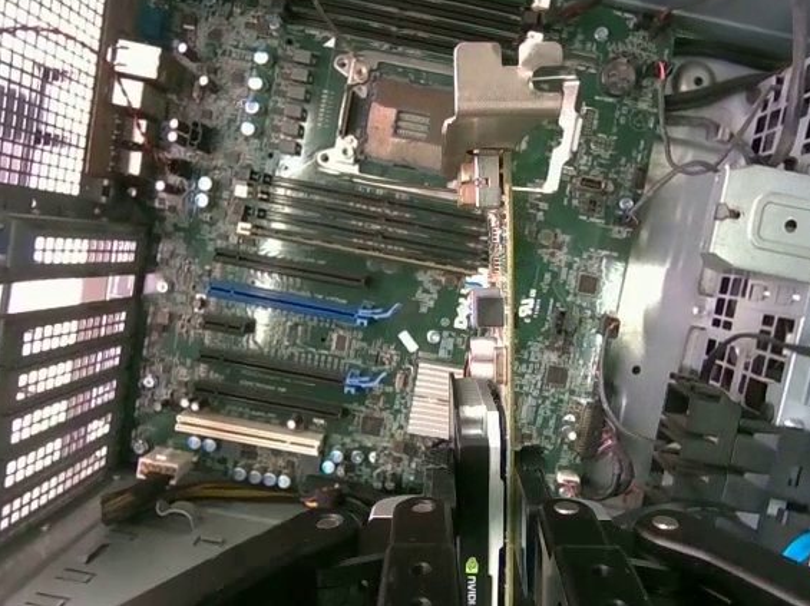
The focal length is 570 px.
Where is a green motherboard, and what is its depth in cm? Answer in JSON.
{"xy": [307, 304], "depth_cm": 33.6}
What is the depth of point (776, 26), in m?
0.319
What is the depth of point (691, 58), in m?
0.349
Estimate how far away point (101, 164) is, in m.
0.305
